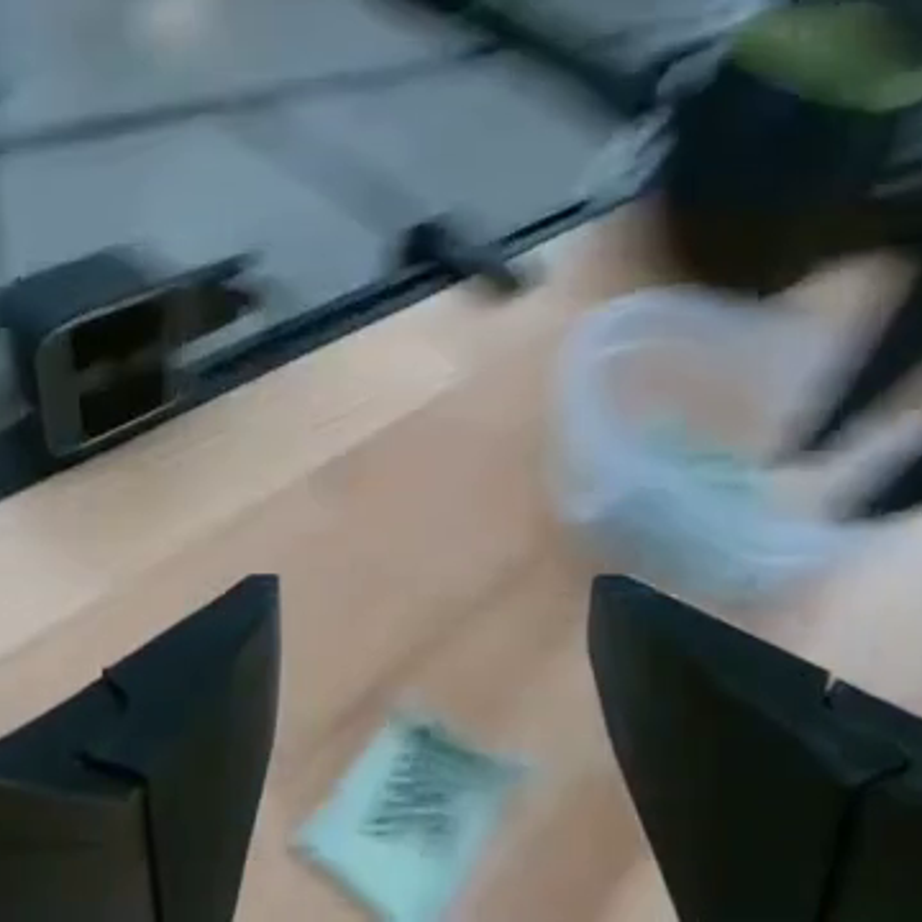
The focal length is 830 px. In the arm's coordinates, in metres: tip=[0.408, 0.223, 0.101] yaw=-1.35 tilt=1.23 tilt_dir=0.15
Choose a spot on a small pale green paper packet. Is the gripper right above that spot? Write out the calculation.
Small pale green paper packet: pixel (395, 836)
Spot straight below the gripper: (307, 913)
Error right in the picture ≈ 0.019 m
Error up in the picture ≈ 0.016 m
Picture right, in the arm's axes = (cos(yaw), sin(yaw)) = (cos(-1.35), sin(-1.35)) = (0.219, -0.976)
Picture up, in the arm's axes = (-sin(yaw), cos(yaw)) = (0.976, 0.219)
Move = error right × picture right + error up × picture up = 0.019 × (0.219, -0.976) + 0.016 × (0.976, 0.219) = (0.020, -0.015) m
Goal = tip + move = (0.408, 0.223) + (0.020, -0.015) = (0.428, 0.208) m
Length of the move = √(0.020² + (-0.015)²) = 0.025 m
Lined up (within 0.02 m)? 0.025 ≥ 0.02, so no
